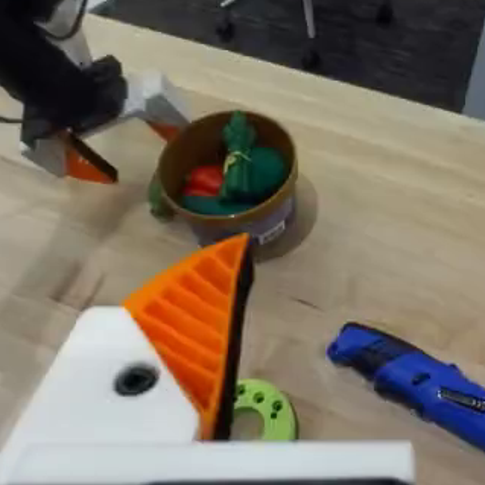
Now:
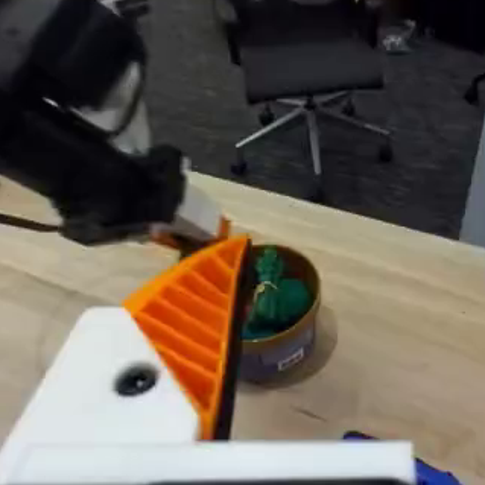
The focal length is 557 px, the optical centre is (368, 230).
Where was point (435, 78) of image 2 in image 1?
out of view
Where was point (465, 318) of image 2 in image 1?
[473, 202]
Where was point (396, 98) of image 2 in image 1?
out of view
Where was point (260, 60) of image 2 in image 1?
out of view
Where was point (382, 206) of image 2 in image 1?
[381, 73]
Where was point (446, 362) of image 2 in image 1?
[450, 249]
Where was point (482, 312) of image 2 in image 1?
out of view
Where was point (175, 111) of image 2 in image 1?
out of view
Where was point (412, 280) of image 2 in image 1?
[415, 160]
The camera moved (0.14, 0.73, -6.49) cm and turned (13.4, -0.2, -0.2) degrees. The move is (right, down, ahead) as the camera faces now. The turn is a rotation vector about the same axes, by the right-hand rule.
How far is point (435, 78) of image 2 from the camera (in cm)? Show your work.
In image 1: out of view, so can't triangulate
Depth by eye: about 275.1 cm
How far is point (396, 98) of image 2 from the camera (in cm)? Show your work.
In image 1: out of view, so can't triangulate
Depth by eye: about 261.7 cm
